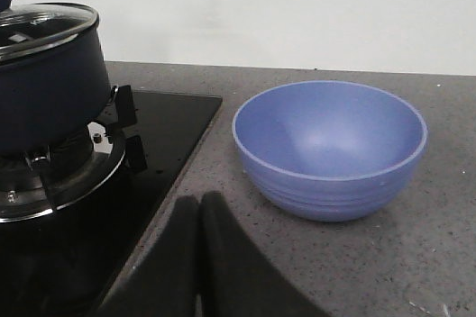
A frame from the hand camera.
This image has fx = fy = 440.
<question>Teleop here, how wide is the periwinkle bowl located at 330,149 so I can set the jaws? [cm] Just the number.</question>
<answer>12.7</answer>
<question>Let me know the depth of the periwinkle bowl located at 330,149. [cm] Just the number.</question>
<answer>41.6</answer>
